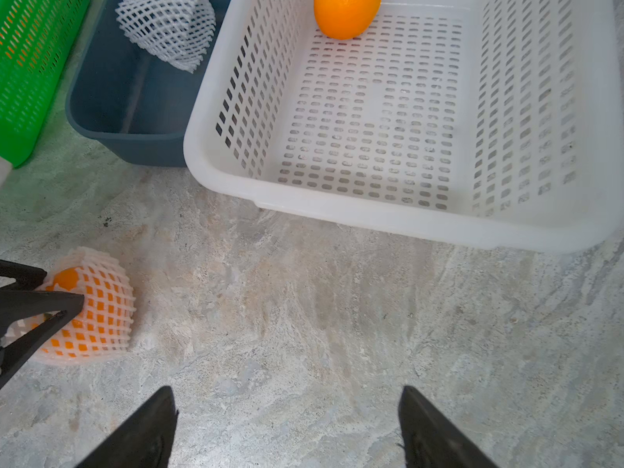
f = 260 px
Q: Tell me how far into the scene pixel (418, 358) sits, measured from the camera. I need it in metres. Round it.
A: 0.24m
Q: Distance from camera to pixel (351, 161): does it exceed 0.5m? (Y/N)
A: N
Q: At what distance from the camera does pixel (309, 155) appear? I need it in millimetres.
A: 291mm
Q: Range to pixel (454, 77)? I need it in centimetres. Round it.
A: 32cm
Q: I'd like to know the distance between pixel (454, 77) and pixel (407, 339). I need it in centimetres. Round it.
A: 27cm
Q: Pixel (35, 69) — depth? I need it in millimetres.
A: 300mm
